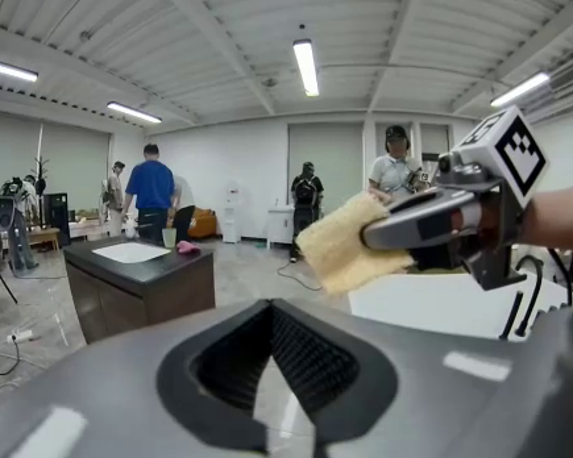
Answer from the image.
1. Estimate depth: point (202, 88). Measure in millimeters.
roughly 2703 mm
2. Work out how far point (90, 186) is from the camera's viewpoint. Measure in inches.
roughly 128.6 in
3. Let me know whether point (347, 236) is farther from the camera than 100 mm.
yes
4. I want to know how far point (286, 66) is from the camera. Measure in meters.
roughly 2.258 m
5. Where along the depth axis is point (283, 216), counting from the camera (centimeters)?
roughly 361.5 cm
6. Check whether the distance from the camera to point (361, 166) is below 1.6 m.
no
